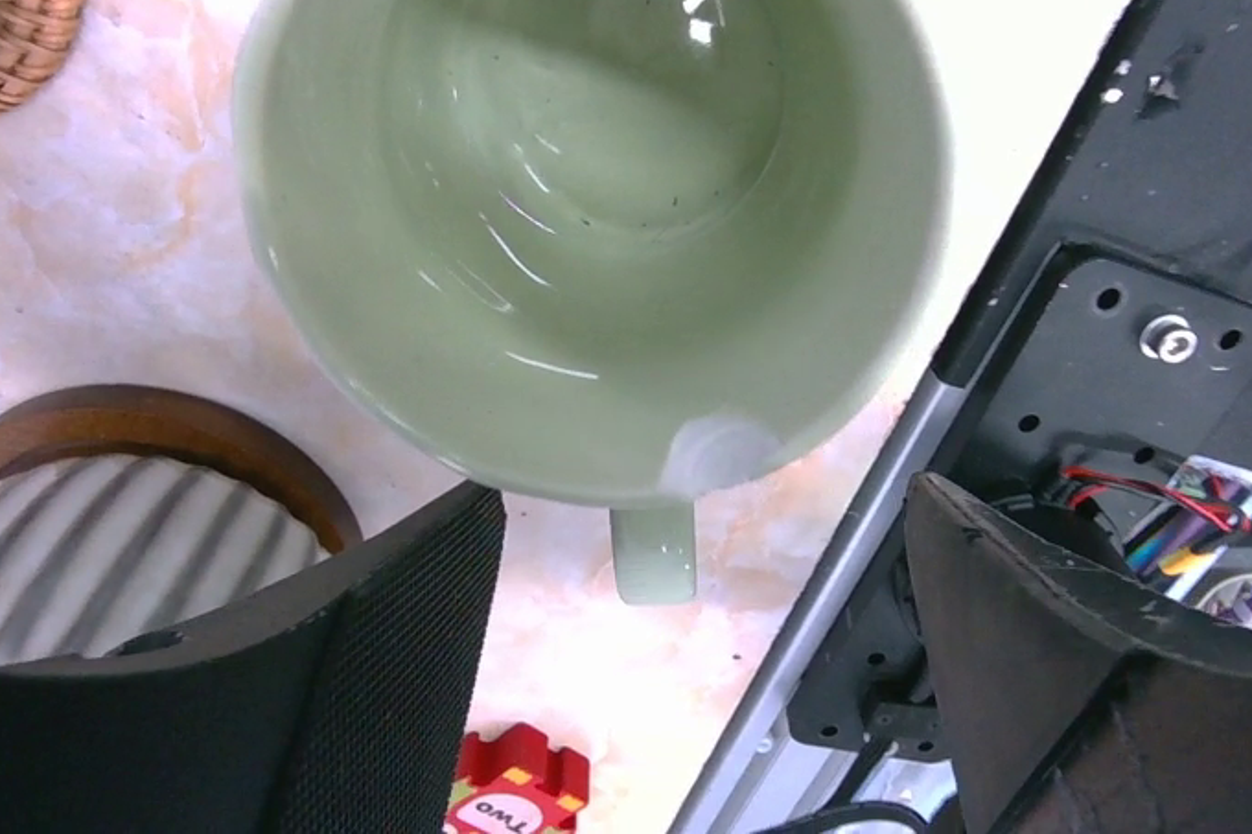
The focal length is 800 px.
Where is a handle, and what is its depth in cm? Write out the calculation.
Pixel: (649, 531)
Opposite edges: (613, 560), (694, 552)
Size in pixels = √((694 − 613)² + (560 − 552)²) = 81 px
Physical size ≈ 1.4 cm
Depth = focal length × physical size / size in pixels = 800 × 1.4 / 81 = 13.8 cm
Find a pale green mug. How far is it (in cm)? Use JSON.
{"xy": [595, 151], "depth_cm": 17.9}
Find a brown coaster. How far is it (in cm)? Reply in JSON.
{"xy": [85, 420], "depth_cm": 19.8}
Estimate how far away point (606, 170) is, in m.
0.182
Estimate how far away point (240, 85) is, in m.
0.086
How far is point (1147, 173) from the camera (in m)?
0.197
